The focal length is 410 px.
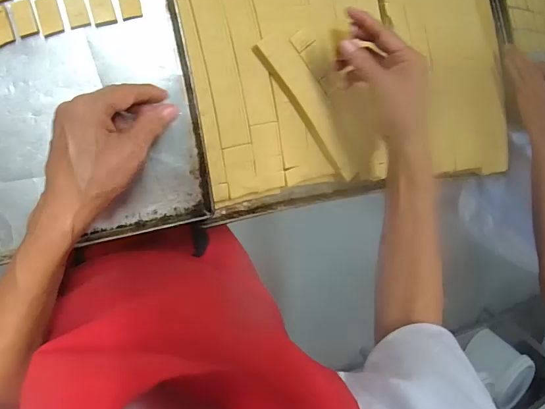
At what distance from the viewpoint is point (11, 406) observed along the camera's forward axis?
0.245 metres

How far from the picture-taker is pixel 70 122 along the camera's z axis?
27.4 centimetres

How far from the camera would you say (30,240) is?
27.1 cm

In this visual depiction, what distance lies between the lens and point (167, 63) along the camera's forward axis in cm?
38.7

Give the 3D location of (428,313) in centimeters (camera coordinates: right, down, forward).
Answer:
(18.2, 10.7, 42.4)

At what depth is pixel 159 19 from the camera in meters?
0.370

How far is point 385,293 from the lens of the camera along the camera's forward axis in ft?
1.514

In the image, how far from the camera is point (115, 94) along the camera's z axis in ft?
0.966

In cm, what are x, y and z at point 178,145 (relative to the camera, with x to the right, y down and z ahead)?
(-9.3, -6.1, 40.5)

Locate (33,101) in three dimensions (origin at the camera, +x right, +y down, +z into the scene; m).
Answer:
(-0.222, -0.111, 0.340)

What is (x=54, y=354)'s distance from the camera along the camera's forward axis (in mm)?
253

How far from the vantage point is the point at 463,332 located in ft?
6.692
